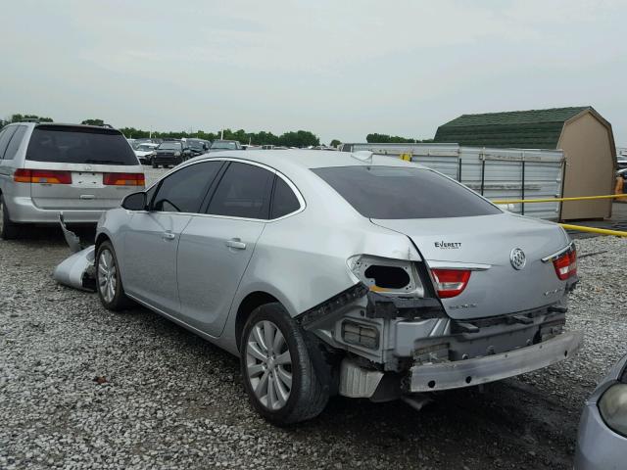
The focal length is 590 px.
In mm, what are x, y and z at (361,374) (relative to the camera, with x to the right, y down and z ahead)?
(237, 696, 2918)

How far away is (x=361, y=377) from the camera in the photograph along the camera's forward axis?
2.92 m

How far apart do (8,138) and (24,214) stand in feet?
5.99

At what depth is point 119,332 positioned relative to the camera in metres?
5.04

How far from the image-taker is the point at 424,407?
3758mm

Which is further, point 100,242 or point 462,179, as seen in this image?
point 462,179

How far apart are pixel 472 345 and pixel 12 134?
874cm

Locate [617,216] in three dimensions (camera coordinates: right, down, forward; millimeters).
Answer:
(10436, -622, 20094)

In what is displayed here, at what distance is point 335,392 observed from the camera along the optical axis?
3182 mm

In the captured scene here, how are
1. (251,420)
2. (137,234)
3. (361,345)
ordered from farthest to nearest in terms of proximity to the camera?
1. (137,234)
2. (251,420)
3. (361,345)

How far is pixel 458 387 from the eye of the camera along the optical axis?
2.79 metres

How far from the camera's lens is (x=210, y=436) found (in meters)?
3.32

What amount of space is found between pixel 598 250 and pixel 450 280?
8.43 meters

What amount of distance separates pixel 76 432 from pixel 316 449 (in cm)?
136

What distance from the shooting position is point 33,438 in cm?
323

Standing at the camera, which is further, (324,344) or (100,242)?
(100,242)

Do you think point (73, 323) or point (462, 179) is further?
point (462, 179)

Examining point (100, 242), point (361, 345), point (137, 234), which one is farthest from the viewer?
point (100, 242)

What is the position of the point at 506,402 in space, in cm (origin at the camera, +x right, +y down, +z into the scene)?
(127, 111, 386)

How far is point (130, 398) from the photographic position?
3.76m

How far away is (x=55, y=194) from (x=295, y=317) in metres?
6.51

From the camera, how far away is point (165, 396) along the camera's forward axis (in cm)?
381

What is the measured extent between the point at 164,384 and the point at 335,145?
1319 cm
